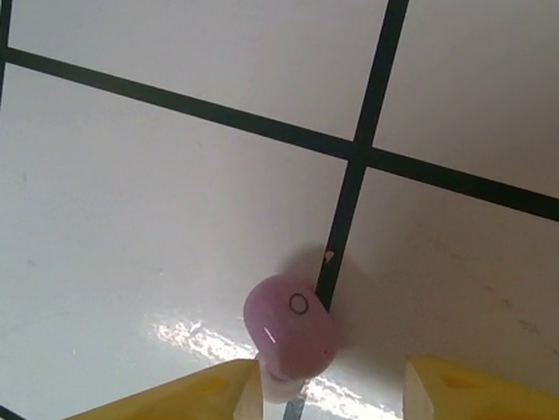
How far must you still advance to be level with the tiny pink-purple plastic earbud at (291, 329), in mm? 11
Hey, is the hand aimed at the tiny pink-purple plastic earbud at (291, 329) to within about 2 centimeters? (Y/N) Y
